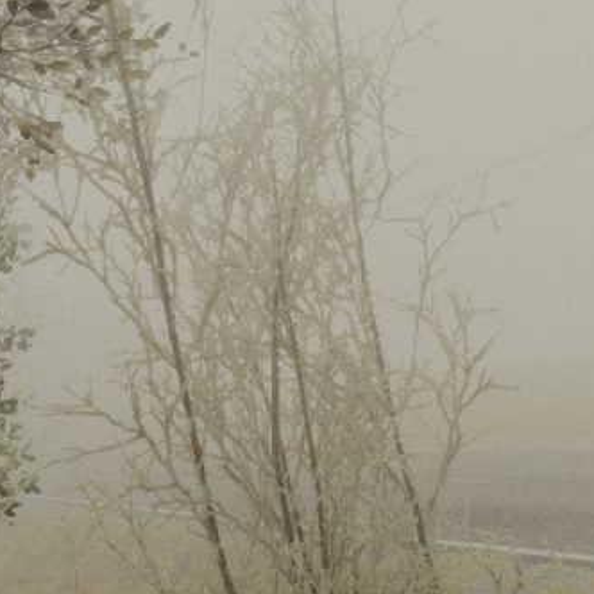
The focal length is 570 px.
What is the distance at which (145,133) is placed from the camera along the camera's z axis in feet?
21.1

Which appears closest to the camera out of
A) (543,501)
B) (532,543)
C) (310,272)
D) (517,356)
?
(310,272)

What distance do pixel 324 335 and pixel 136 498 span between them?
18.5 metres

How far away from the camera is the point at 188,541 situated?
16917mm

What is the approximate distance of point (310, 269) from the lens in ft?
26.2

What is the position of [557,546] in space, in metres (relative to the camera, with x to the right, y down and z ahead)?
(5.21, 4.85, 12.11)

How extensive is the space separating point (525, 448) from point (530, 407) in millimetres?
5229

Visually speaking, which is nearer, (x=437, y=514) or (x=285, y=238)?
(x=285, y=238)

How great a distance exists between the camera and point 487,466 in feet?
59.2

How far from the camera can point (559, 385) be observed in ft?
92.5

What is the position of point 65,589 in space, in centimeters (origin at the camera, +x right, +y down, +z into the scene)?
(-583, 719, 1562)

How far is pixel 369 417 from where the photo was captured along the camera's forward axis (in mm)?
8329

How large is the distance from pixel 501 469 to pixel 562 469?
1718 millimetres

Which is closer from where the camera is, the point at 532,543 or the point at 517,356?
the point at 532,543

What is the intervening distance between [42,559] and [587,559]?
14.7m

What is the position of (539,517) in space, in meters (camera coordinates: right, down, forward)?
(5.45, 4.81, 13.51)

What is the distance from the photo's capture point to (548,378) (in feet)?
101

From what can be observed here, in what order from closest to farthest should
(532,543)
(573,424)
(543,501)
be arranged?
(532,543) < (543,501) < (573,424)

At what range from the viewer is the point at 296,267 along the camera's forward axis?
25.4ft

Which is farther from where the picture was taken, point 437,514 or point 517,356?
point 517,356

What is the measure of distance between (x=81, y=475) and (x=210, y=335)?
26145 mm
